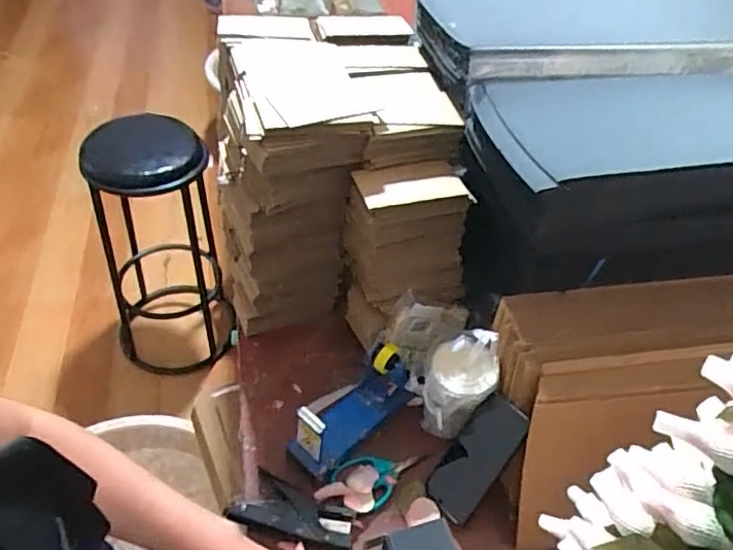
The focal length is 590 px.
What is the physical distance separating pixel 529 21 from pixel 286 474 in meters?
0.781

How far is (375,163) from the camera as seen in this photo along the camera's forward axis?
30.98 inches

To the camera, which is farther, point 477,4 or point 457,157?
point 477,4

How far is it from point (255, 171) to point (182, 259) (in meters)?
1.502

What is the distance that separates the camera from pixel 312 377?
893mm

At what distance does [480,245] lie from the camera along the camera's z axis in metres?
0.852

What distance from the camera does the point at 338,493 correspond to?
2.511ft

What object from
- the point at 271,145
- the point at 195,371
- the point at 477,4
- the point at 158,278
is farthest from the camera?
the point at 158,278

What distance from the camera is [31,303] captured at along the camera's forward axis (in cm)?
212.1

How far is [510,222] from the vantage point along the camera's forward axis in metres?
0.807

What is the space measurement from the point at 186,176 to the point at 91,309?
3.059 ft

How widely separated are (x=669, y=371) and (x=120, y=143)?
4.158ft

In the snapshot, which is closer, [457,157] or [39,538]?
[39,538]

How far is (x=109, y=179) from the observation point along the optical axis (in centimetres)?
139.5

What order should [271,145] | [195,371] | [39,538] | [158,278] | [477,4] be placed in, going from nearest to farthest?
1. [39,538]
2. [271,145]
3. [477,4]
4. [195,371]
5. [158,278]

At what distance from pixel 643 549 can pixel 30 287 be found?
2.223 meters

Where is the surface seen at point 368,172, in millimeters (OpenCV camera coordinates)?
(2, -136, 788)

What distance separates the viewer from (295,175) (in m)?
0.765

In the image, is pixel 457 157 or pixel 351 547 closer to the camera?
pixel 351 547

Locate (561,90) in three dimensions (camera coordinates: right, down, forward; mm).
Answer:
(260, -246, 789)

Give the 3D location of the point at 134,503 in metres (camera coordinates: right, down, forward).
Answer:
(-0.207, 0.203, 0.528)

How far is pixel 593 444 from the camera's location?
0.712 metres

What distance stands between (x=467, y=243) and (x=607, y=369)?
25.5 centimetres
